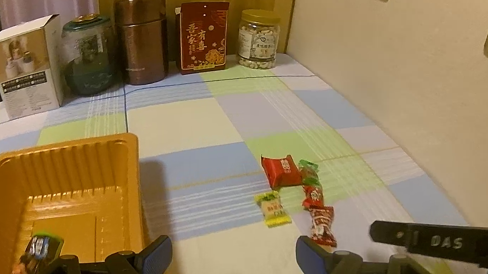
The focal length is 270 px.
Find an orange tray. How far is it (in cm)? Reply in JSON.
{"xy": [77, 190], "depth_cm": 30.9}
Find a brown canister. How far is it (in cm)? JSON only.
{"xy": [140, 19], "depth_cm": 43.4}
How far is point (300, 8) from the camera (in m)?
0.60
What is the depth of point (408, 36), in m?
0.35
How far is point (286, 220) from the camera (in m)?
0.30
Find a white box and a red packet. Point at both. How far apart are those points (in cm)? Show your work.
White box: at (24, 51), depth ≈ 33.4 cm
Red packet: at (282, 173), depth ≈ 32.5 cm
Difference across the image ≈ 50.3 cm
Depth difference = 33.4 − 32.5 = 0.9 cm
Straight-line distance = √(difference across the image² + depth difference²) = √(50.3² + 0.9²) = 50.3 cm
